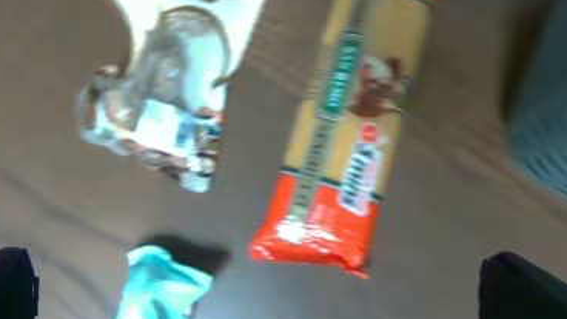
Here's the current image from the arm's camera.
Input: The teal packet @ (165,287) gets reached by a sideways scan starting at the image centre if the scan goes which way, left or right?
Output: left
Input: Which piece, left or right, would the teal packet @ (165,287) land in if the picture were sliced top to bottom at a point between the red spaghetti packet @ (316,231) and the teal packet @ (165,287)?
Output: left
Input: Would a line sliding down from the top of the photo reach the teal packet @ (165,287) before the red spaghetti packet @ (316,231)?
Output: no
